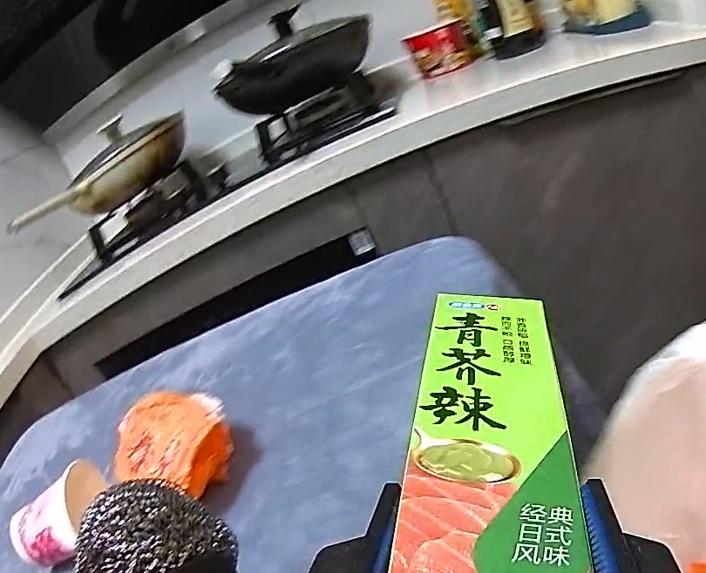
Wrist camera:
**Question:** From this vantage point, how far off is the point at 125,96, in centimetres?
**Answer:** 128.9 cm

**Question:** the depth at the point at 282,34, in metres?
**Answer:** 0.921 m

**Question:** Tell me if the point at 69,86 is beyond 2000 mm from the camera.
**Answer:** no

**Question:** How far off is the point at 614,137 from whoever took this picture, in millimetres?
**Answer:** 709 mm

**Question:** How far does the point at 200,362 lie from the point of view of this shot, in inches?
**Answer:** 20.9 in

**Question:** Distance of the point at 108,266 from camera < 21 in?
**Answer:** no

